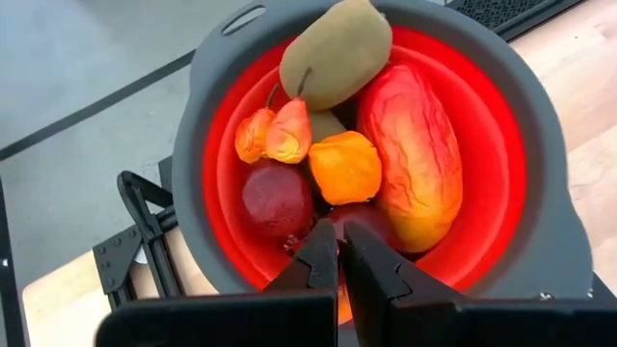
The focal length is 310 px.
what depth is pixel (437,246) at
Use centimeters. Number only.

18.5

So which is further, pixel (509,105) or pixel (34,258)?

pixel (34,258)

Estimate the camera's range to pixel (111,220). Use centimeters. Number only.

132.5

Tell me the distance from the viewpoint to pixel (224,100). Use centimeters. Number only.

19.7

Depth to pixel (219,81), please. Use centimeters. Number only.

19.1

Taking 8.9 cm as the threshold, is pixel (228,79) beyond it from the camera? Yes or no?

Yes

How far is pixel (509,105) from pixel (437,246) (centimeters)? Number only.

8.9

